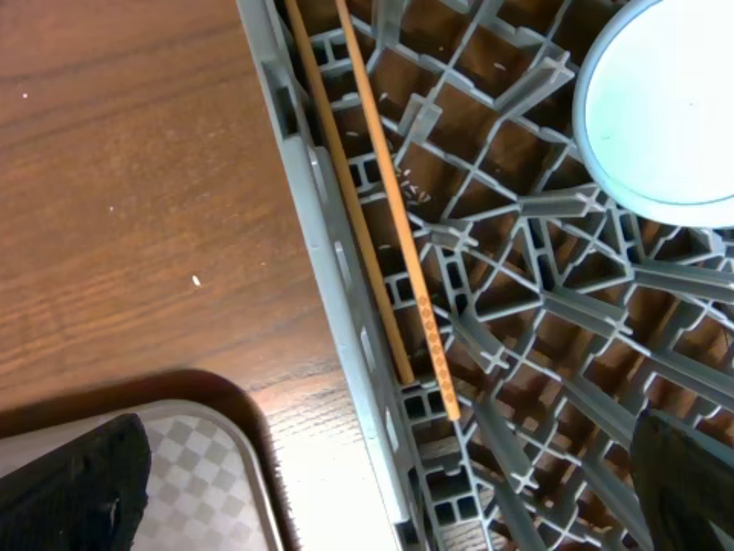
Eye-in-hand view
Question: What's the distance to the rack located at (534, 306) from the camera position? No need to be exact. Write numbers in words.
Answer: Eleven inches.

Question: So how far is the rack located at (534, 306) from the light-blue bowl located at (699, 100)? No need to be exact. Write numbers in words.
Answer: Five inches.

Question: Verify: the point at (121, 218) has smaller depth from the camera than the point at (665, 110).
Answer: No.

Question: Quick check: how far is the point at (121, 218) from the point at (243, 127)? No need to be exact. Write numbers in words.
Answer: Three inches.

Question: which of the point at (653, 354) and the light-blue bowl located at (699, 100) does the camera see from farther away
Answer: The point at (653, 354).

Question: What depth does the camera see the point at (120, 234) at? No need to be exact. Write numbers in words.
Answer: Eleven inches.

